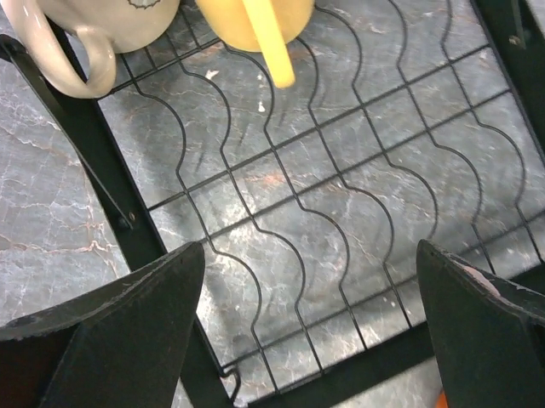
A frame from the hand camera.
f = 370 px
A tight bounding box around the yellow cup at (255, 25) must grow to also include the white cup at (115, 25). Which side edge has to be pushed outward, the left or right one? Left.
If you nudge a selection box from the yellow cup at (255, 25) to the white cup at (115, 25) on this image using arrow keys, do you press left or right? Left.
